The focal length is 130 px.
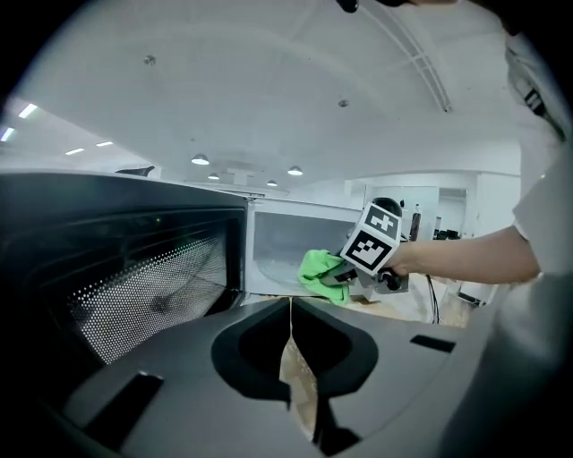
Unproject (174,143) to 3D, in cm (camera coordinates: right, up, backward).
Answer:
(-328.2, 248.1, -280.2)

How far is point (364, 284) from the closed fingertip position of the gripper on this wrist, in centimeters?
15.3

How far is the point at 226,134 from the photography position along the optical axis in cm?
314.7

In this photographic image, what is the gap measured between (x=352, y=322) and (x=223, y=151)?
16.757 ft

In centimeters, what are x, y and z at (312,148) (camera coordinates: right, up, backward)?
(67.2, 231.9, -351.4)

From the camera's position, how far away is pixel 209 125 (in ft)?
8.839

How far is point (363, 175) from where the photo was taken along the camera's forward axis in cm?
344.9

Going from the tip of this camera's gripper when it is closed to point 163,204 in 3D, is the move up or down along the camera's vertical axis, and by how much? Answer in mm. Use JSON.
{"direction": "up", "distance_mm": 73}

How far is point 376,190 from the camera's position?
4351 mm

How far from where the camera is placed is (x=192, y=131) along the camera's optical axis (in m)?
2.707

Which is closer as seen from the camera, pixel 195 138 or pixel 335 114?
pixel 335 114

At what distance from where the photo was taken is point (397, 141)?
220.5 cm

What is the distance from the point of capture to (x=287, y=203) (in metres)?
0.290

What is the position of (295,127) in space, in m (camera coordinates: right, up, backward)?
(0.183, 2.553, -2.902)

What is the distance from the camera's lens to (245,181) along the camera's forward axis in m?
5.514

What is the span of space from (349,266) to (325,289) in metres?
0.100

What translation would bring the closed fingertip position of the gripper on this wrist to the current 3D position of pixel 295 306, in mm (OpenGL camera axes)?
(-2, -4, 16)

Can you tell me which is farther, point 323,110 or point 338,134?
point 338,134

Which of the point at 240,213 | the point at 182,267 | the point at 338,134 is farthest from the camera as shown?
the point at 338,134

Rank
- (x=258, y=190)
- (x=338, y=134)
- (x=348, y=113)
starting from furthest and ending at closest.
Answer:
(x=258, y=190) → (x=338, y=134) → (x=348, y=113)

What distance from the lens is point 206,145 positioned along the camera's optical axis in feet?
11.046

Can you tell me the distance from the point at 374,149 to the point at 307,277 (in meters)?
3.752

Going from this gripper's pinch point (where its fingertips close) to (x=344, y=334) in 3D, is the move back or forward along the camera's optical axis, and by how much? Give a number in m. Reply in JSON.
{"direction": "back", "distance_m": 0.056}

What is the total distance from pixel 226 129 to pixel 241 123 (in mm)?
479

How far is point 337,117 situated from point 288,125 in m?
1.176

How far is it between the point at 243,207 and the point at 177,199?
0.157m

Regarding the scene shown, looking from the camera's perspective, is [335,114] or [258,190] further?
[258,190]
